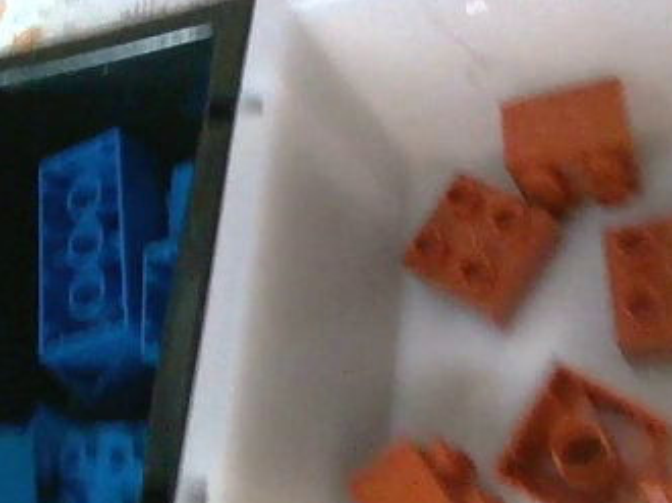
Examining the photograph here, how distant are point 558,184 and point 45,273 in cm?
15.1

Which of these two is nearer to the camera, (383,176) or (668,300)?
(668,300)

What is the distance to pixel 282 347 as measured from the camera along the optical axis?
17.9 centimetres

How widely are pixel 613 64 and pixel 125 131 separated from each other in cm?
14.5

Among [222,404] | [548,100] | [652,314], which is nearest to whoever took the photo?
[222,404]

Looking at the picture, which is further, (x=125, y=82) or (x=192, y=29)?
(x=125, y=82)

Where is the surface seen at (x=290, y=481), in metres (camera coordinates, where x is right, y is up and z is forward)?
(-0.010, -0.051, 0.177)

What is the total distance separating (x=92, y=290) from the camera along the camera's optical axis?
0.239m

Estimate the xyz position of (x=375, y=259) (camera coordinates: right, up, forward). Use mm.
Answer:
(11, -2, 226)

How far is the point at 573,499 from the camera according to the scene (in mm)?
175

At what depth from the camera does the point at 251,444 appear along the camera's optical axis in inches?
6.51

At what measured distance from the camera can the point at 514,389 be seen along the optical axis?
0.212 m

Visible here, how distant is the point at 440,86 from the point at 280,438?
10.0 centimetres

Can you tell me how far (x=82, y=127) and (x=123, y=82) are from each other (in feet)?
0.099

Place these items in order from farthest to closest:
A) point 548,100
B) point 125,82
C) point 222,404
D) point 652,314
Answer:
1. point 125,82
2. point 548,100
3. point 652,314
4. point 222,404

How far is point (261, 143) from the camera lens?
183mm

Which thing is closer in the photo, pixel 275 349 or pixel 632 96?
pixel 275 349

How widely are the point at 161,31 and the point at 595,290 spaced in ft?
0.439

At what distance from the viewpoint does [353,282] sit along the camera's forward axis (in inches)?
8.34

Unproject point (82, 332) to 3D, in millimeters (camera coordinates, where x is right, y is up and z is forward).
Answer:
(-72, -24, 234)

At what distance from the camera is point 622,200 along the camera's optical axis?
209 millimetres

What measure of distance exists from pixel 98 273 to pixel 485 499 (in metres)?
0.126

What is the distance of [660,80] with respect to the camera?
7.63 inches
